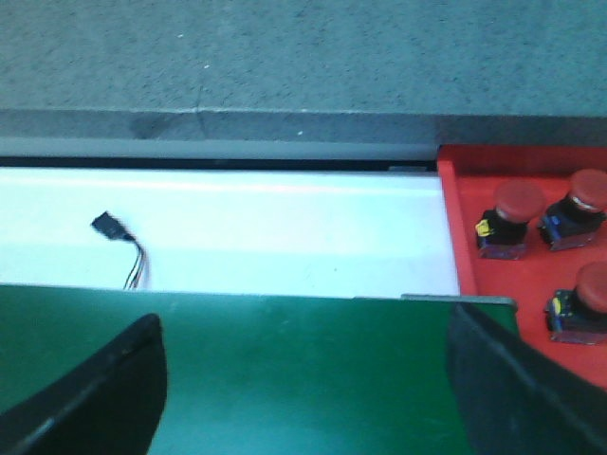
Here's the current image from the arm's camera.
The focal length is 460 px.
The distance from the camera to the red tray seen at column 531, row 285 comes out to 40 centimetres.
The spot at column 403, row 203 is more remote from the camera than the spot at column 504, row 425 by 37 centimetres.
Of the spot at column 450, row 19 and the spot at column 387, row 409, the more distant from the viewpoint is the spot at column 450, row 19.
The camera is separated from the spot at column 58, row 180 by 50 centimetres.
